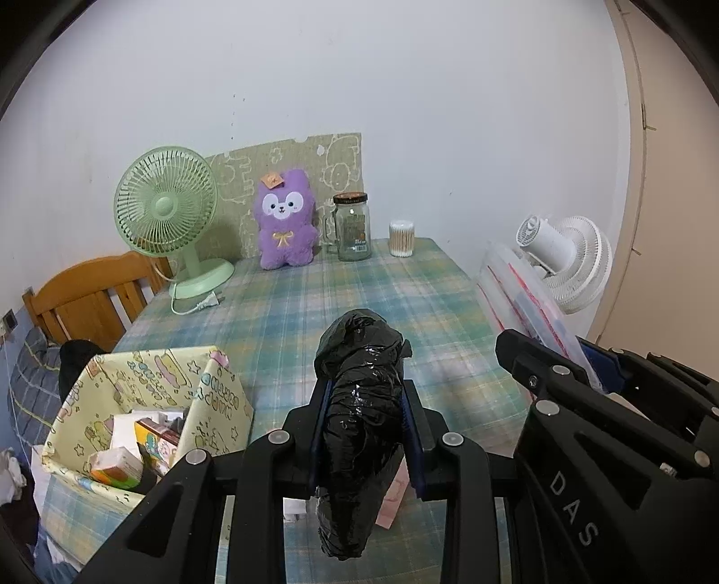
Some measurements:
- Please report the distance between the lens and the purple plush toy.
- roughly 53.8 cm
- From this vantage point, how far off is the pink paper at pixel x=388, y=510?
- roughly 18.2 cm
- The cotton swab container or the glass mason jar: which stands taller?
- the glass mason jar
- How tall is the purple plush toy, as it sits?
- roughly 18.0 cm
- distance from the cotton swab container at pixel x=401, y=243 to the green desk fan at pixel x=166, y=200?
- roughly 48.3 cm
